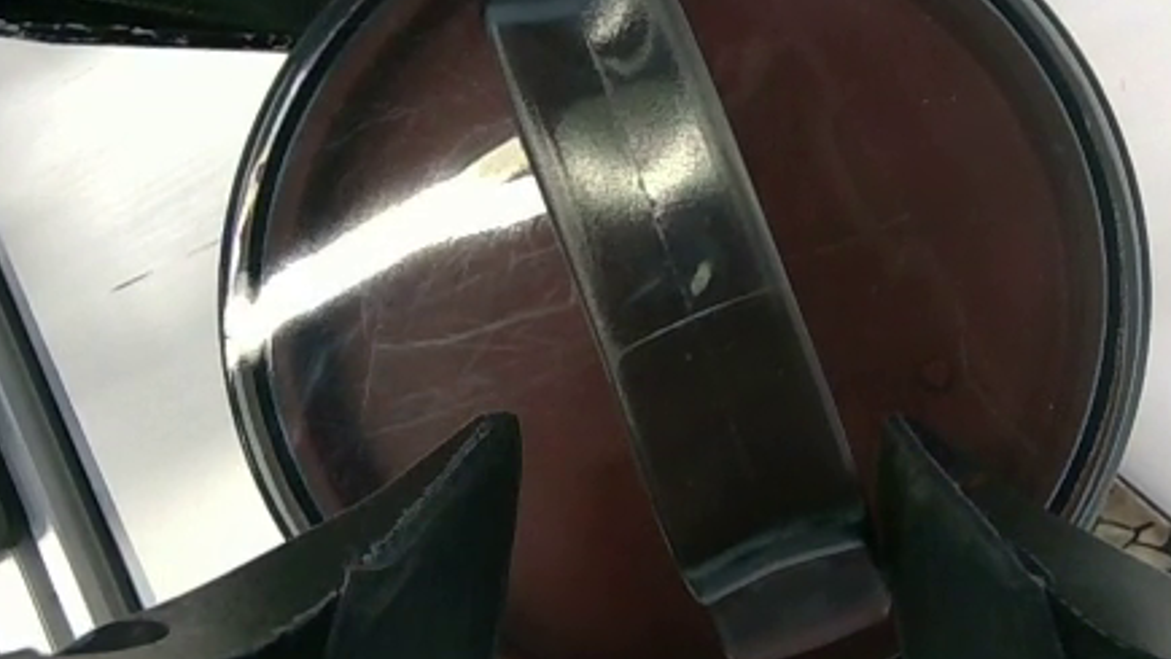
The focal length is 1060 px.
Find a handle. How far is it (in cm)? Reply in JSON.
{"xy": [625, 130], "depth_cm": 12.3}
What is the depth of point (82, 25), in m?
0.176
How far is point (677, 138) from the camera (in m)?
0.123
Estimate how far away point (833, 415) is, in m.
0.123
